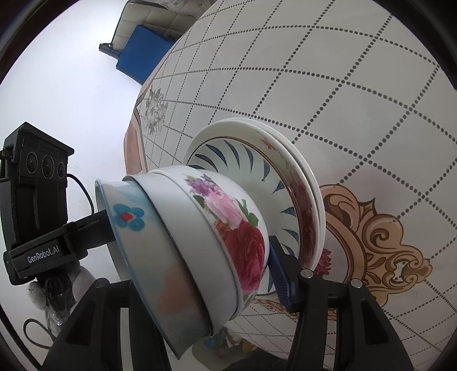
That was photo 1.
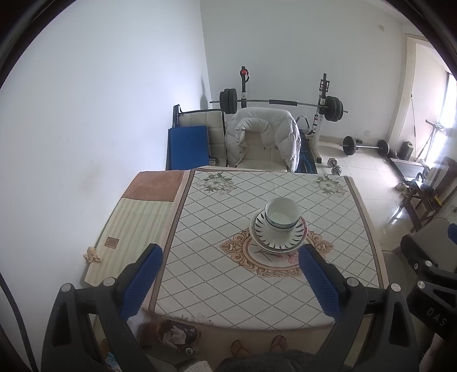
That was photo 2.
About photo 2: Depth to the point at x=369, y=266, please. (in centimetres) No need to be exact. 45 centimetres
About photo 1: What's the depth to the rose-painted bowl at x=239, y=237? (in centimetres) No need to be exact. 8 centimetres
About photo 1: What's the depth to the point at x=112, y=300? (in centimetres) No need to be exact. 6 centimetres
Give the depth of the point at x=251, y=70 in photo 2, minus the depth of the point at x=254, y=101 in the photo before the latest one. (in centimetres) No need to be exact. 164 centimetres
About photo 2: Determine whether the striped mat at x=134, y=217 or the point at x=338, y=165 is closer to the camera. The striped mat at x=134, y=217
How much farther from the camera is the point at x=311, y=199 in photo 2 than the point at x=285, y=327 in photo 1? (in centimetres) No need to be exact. 49 centimetres
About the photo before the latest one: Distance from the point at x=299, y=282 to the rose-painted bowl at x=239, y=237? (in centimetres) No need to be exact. 4 centimetres
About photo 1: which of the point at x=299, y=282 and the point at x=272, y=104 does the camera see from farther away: The point at x=272, y=104
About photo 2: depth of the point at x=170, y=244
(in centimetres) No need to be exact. 60 centimetres
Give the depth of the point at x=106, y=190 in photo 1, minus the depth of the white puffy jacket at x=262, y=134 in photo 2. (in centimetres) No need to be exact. -116 centimetres
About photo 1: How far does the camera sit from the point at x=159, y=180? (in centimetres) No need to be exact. 8 centimetres
